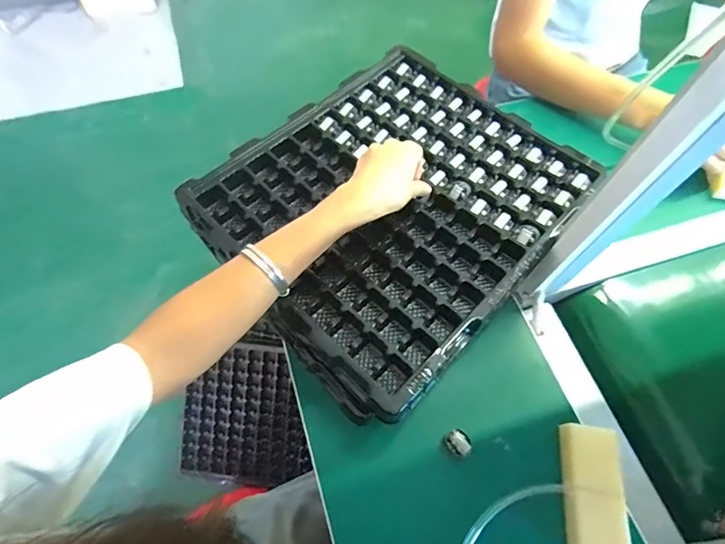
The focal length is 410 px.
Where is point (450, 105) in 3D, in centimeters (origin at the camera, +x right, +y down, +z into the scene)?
(12.2, -23.0, 56.4)

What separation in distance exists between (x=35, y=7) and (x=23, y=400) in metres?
2.054

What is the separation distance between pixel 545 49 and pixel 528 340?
1.588 feet

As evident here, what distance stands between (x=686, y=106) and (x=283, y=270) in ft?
1.069

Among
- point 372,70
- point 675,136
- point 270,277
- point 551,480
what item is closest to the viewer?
point 675,136

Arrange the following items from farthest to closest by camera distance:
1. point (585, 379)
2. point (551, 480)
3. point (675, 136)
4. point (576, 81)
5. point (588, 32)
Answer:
point (588, 32) > point (576, 81) > point (585, 379) > point (551, 480) > point (675, 136)

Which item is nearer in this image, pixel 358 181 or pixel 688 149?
pixel 688 149

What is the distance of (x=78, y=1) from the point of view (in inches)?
66.04

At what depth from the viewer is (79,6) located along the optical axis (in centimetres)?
167.8

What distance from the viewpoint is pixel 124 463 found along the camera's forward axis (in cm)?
103.9

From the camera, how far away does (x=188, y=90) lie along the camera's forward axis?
1.798 meters

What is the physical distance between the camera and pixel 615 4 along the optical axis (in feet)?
2.534

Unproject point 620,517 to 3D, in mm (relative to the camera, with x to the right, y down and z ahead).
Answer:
(246, 234, 390)

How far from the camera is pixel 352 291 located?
1.501 ft

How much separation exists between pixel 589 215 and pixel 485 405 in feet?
0.782

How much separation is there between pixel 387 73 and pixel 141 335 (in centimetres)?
48.1

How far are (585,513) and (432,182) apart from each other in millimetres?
387

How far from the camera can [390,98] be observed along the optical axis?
570 mm

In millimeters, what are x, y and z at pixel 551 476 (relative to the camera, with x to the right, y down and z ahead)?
(198, 214, 428)

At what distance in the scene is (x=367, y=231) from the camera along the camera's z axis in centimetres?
48.1

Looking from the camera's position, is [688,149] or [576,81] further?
[576,81]

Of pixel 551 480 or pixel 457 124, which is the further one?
pixel 457 124

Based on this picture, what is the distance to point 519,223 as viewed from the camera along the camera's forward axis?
0.472 metres
